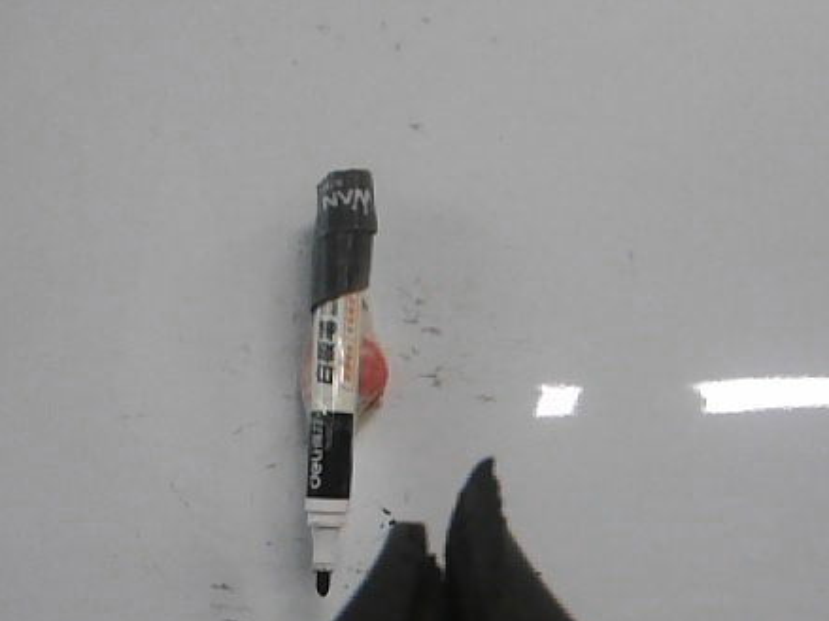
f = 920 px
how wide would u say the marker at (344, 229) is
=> 1.6 centimetres.
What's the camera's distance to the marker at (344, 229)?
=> 30.6 centimetres.
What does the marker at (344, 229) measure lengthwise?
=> 14.3 centimetres.
